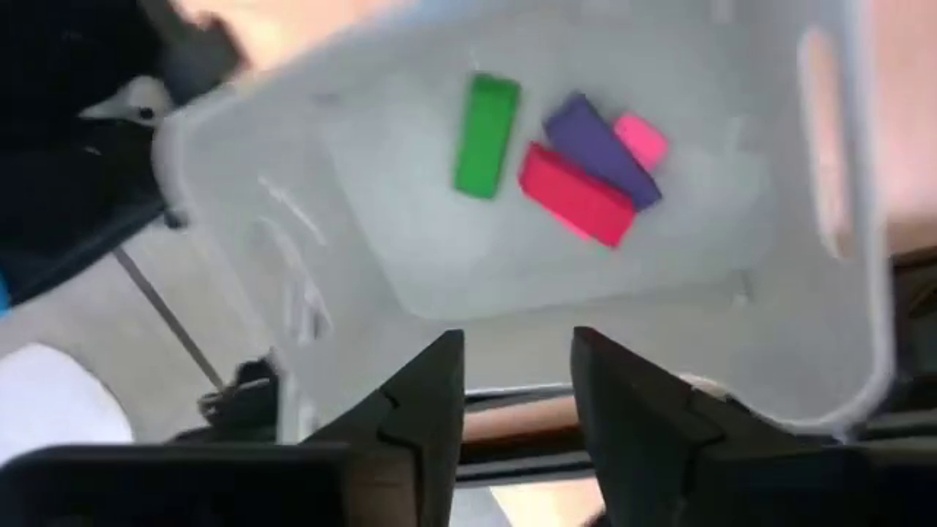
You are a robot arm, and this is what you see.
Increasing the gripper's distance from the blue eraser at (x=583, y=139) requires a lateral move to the left.
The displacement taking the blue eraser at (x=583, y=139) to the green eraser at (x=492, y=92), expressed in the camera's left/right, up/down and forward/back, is 34 mm left, 20 mm up and 8 mm forward.
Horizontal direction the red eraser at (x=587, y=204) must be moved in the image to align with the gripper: left.
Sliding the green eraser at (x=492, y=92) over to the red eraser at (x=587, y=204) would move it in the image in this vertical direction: down.
